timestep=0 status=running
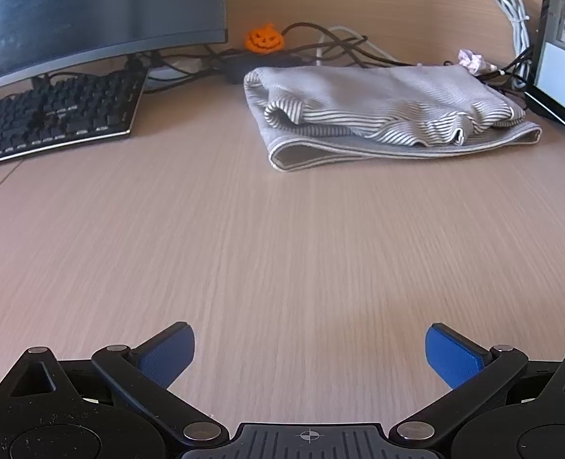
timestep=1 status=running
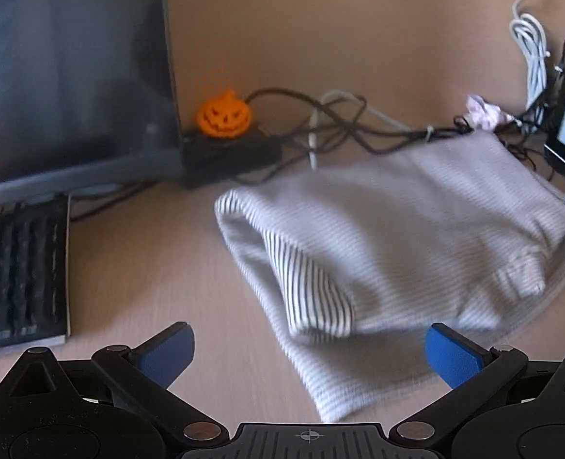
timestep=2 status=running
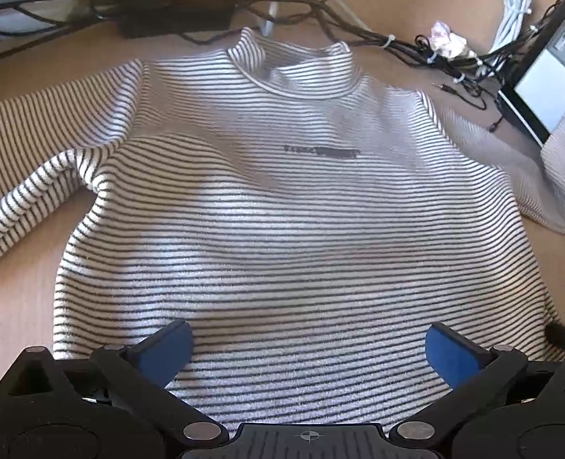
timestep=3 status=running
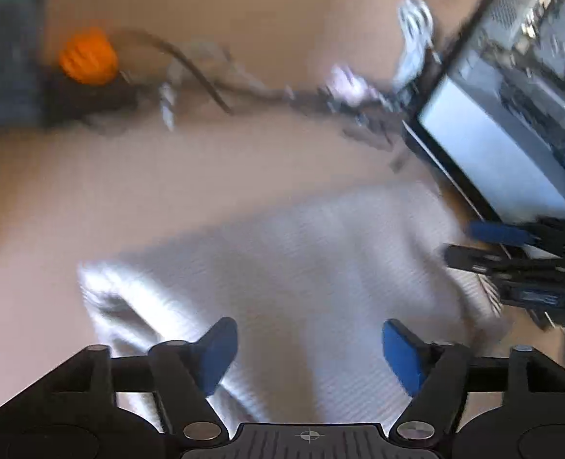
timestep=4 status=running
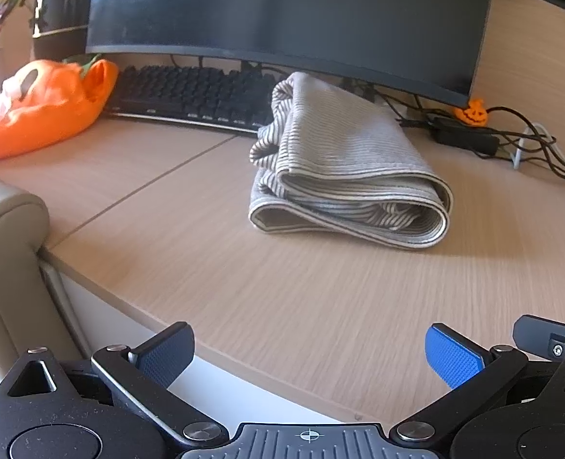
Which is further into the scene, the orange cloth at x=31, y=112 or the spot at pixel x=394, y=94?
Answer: The spot at pixel x=394, y=94
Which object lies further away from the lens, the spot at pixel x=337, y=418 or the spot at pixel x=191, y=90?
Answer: The spot at pixel x=191, y=90
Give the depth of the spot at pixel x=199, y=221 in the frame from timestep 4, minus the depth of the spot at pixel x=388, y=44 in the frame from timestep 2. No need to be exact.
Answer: -7 centimetres
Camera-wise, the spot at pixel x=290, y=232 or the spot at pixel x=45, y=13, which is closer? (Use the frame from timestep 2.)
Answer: The spot at pixel x=290, y=232
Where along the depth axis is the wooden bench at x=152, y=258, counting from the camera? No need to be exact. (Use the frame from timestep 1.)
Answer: 30 centimetres
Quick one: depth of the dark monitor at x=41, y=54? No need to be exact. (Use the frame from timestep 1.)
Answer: 18 centimetres
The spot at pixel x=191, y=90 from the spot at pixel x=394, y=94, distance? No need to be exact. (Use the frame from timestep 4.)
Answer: 36 centimetres
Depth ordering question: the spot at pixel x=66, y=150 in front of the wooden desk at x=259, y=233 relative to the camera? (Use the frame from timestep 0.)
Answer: Nope
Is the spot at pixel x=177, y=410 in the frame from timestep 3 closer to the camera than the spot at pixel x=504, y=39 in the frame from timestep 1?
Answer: Yep
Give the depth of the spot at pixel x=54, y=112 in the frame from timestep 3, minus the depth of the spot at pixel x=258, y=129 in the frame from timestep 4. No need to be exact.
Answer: -17 centimetres
